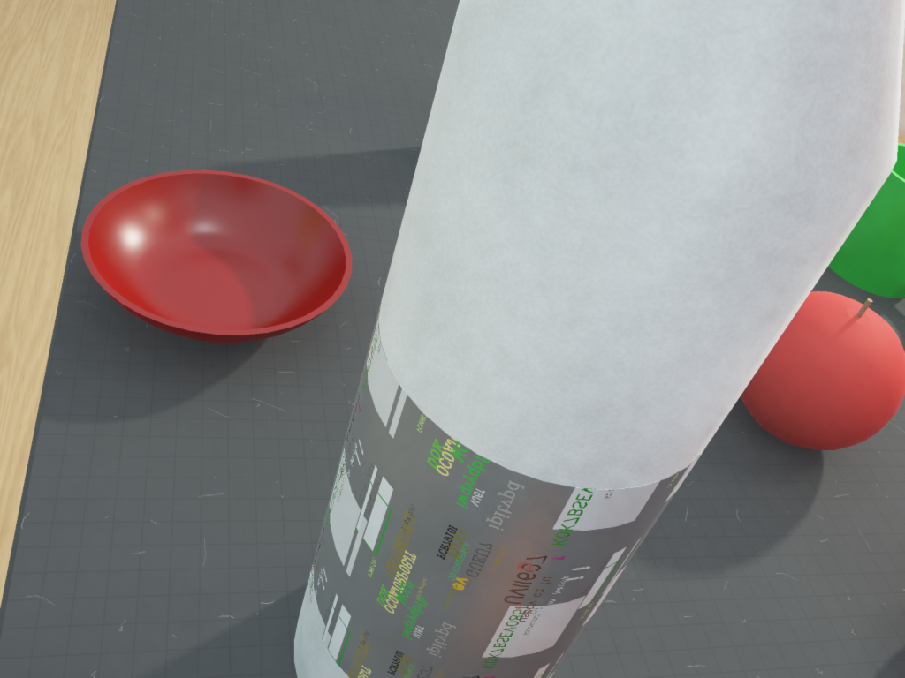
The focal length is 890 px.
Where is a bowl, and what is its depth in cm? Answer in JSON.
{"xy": [216, 255], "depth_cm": 44.9}
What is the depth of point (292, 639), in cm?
31.5
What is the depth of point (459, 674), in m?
0.25
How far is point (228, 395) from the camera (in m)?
0.39
